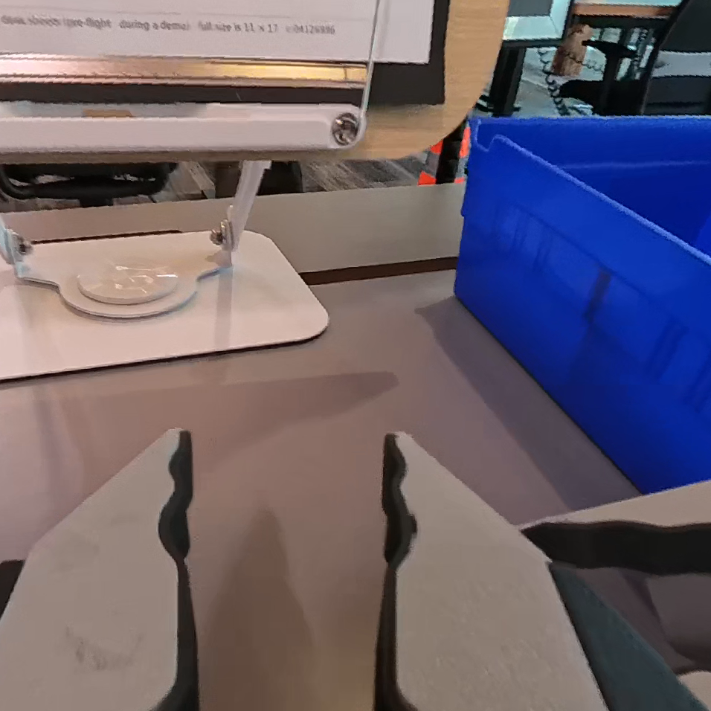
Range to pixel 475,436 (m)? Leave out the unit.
0.308
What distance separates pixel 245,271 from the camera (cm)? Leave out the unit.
43.2
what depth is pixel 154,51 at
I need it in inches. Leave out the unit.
10.1
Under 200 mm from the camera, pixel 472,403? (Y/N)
N
